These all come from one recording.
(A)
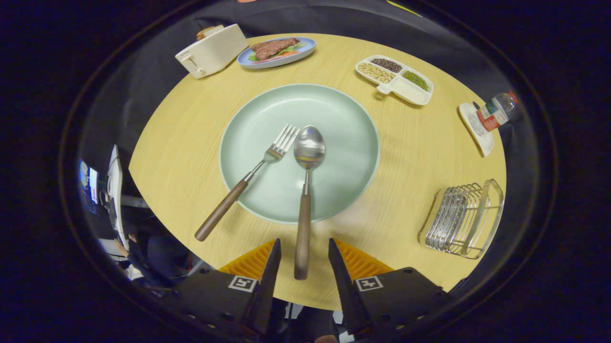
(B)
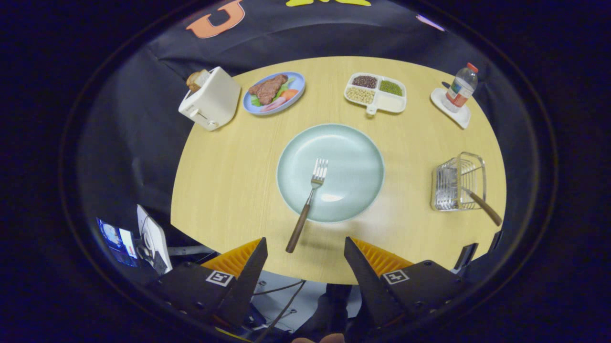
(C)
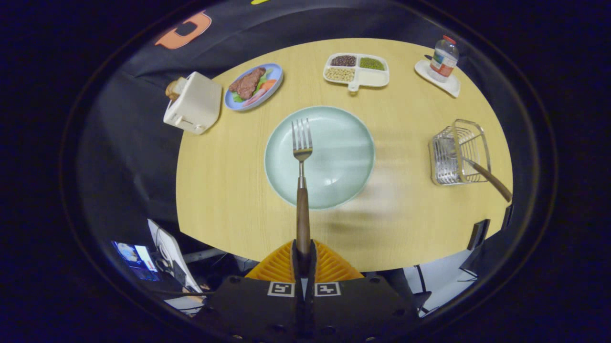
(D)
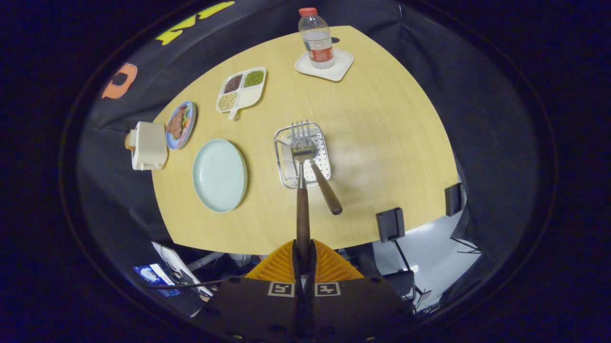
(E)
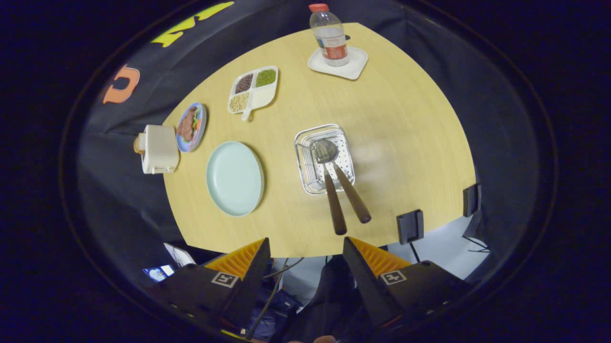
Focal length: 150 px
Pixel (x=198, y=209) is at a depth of 44.6 cm.
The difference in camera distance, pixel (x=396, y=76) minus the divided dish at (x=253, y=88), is -9.1 cm.
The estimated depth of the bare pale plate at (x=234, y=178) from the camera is 37.5 cm.
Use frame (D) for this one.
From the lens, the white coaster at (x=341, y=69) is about 29.0 cm away.
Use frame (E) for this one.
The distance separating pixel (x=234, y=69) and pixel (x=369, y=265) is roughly 69.1 cm.
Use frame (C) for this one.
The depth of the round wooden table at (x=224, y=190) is 34.9 cm.
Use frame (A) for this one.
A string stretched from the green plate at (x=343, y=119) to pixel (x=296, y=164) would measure 9.9 cm.
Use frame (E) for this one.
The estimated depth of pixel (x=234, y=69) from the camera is 38.5 cm.
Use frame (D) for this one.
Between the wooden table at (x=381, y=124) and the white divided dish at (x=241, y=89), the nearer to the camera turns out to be the wooden table.
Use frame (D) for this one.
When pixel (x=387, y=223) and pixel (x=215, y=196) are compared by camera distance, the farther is pixel (x=215, y=196).
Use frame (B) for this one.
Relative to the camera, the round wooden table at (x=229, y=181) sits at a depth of 35.2 cm.
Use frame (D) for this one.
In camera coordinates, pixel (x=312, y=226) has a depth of 32.2 cm.
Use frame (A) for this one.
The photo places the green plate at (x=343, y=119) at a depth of 20.1 cm.
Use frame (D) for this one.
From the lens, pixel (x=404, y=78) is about 26.6 cm away.
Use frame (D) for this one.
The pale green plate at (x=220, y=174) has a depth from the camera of 36.7 cm.
